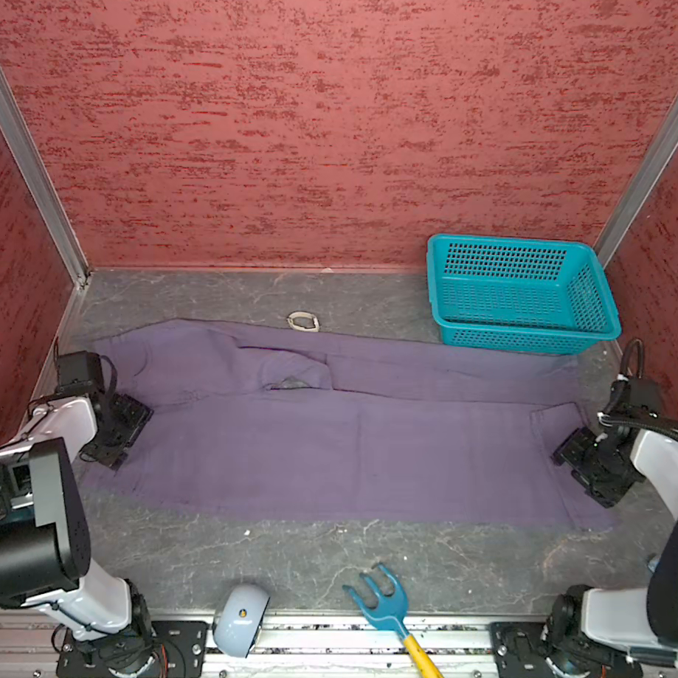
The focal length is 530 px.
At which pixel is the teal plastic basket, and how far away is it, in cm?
(535, 294), 120.2 cm
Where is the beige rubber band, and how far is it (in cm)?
(303, 324), 114.7 cm
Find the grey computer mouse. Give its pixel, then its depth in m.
(240, 614), 0.698 m
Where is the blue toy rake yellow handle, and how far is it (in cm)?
(392, 611), 77.2 cm
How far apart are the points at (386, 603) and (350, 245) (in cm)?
73.2
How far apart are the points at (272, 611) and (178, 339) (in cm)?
54.1
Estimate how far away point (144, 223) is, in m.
1.172
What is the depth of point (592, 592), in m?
0.654
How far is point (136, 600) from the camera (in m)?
0.682
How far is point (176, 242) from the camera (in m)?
1.215
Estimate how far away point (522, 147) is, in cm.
102.1
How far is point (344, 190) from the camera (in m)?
1.091
